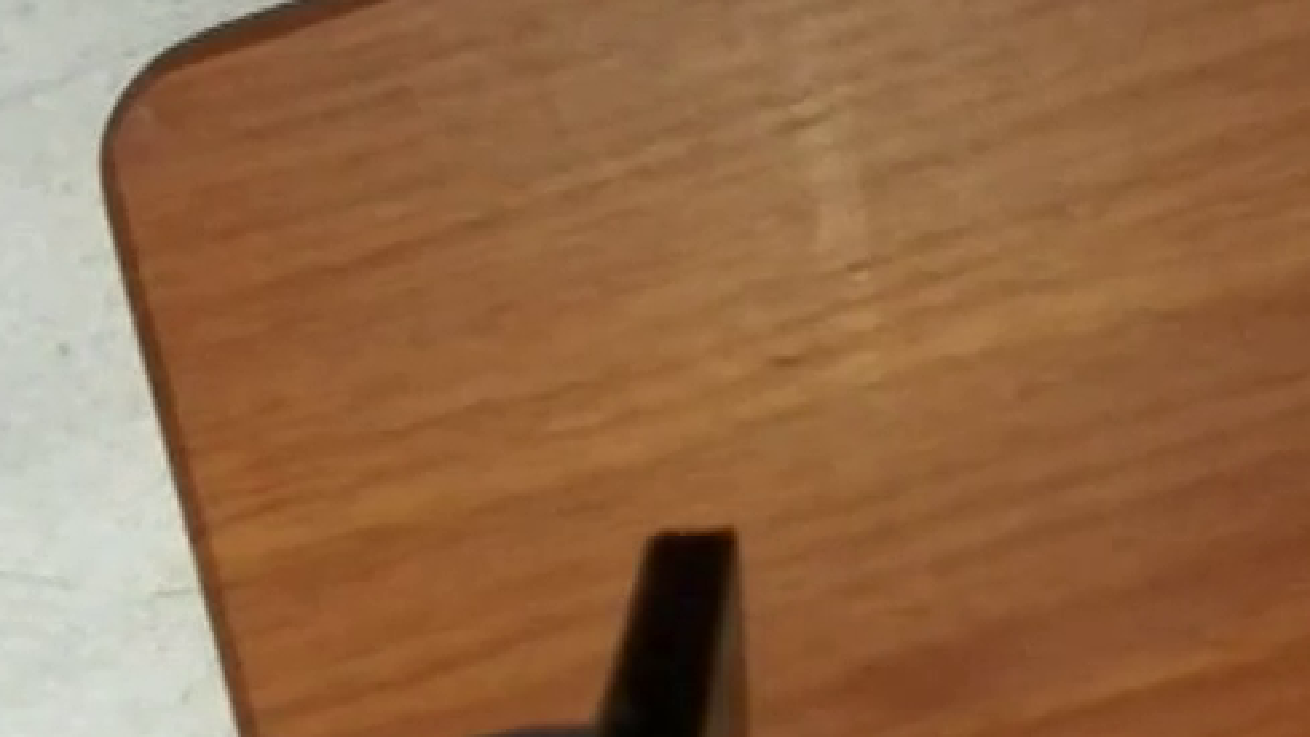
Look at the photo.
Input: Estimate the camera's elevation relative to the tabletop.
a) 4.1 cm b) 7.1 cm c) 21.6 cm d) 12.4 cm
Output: c)
